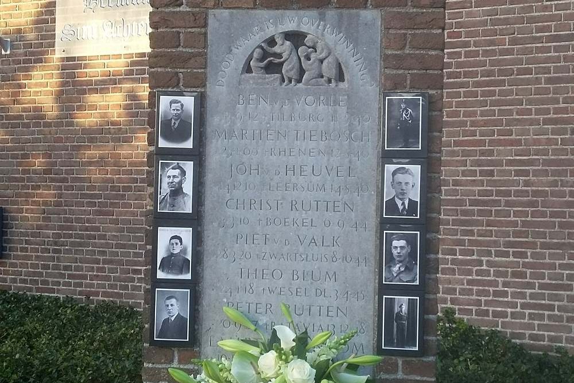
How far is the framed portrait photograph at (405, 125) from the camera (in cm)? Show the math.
Edge pixels: (404, 92), (404, 157)
Real span ≈ 31.7 cm
Span in pixels = 157 − 92 = 65 px
Focal length ≈ 660 px
Depth = focal length × real span / span in pixels = 660 × 31.7 / 65 = 321.9 cm
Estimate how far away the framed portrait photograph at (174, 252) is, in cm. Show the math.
Edge pixels: (174, 226), (174, 280)
Real span ≈ 27.2 cm
Span in pixels = 280 − 226 = 54 px
Depth = focal length × real span / span in pixels = 660 × 27.2 / 54 = 332.4 cm
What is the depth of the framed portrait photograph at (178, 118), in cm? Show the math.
Edge pixels: (178, 91), (178, 154)
Real span ≈ 31.6 cm
Span in pixels = 154 − 91 = 63 px
Depth = focal length × real span / span in pixels = 660 × 31.6 / 63 = 331.0 cm
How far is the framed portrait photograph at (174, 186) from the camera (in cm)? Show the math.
Edge pixels: (176, 157), (176, 216)
Real span ≈ 29.7 cm
Span in pixels = 216 − 157 = 59 px
Depth = focal length × real span / span in pixels = 660 × 29.7 / 59 = 332.2 cm
